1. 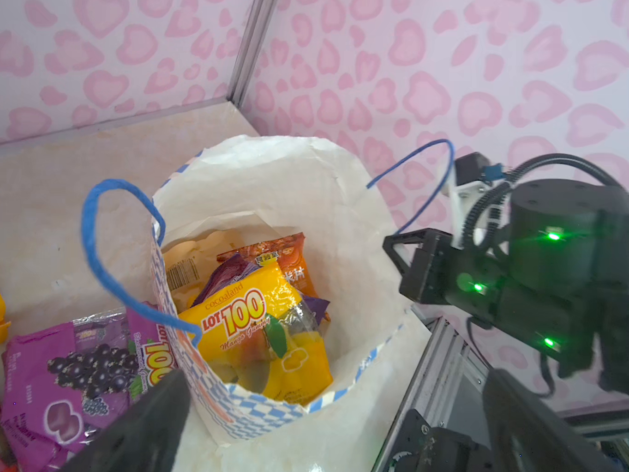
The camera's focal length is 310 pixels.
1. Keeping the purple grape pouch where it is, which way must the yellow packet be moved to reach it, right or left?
Left.
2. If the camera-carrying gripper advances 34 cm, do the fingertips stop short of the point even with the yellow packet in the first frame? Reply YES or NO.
NO.
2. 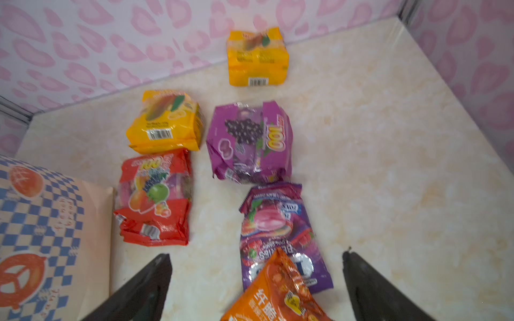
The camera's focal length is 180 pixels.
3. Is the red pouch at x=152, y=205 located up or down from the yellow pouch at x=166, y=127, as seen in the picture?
Down.
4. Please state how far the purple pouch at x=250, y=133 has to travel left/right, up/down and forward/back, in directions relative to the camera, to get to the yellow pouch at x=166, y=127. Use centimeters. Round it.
Left: 17 cm, then up: 2 cm, then forward: 4 cm.
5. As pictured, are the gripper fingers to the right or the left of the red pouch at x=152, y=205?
Right.
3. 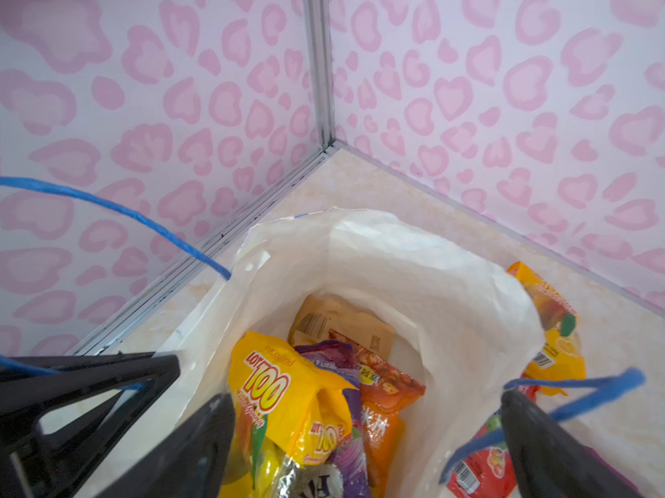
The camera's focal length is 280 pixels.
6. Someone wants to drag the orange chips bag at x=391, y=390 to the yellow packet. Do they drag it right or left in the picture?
Right.
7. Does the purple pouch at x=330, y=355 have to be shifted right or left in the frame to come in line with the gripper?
Right.
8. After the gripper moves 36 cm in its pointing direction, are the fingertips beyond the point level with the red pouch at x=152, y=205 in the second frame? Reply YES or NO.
YES.
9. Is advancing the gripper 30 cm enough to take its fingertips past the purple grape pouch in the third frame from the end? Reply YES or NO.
YES.
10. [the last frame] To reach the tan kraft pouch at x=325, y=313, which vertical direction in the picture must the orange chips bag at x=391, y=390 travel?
Up.
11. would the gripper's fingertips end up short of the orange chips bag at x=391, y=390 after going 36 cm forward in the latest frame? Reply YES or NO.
NO.
